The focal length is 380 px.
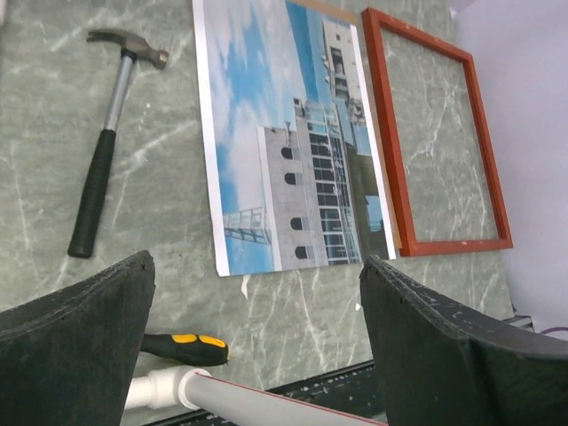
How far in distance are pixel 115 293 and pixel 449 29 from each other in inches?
37.97

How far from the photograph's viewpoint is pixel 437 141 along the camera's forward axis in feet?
2.407

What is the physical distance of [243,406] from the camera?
0.247 metres

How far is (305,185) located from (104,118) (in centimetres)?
25.7

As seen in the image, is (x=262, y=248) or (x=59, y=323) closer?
(x=59, y=323)

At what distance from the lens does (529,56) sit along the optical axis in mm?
797

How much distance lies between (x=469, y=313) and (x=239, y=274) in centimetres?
36.1

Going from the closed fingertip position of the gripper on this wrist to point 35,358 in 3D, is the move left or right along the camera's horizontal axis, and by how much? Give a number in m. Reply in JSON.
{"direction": "left", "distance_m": 0.038}

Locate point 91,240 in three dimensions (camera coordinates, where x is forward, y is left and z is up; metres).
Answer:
(0.344, 0.176, -0.026)

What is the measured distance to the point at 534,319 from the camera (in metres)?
0.793

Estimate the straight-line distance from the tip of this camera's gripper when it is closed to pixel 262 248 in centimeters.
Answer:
30.9

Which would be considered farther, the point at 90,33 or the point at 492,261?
the point at 492,261

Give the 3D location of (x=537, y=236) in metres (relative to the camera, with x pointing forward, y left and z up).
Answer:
(0.780, -0.510, -0.047)

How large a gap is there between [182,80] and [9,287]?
27.9 cm

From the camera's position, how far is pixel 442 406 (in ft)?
0.257

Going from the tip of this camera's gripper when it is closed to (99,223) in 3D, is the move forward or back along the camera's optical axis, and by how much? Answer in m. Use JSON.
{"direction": "forward", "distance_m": 0.213}

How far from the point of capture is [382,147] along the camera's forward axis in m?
0.630

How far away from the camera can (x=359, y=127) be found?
0.606 m

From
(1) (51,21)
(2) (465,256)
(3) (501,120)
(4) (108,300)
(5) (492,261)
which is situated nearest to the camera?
(4) (108,300)

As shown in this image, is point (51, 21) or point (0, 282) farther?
point (51, 21)

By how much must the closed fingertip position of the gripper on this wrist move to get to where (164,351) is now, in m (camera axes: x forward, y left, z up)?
(0.203, 0.101, -0.111)

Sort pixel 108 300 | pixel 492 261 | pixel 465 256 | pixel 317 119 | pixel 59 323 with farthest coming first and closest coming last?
pixel 492 261, pixel 465 256, pixel 317 119, pixel 108 300, pixel 59 323

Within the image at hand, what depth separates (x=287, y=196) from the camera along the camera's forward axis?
49.5 centimetres

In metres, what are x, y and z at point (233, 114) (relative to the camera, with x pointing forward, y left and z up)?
(0.475, 0.063, 0.122)

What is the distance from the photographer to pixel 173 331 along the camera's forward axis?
0.381 metres

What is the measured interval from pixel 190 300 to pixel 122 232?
0.098m

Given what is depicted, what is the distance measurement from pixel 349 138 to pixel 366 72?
0.145 metres
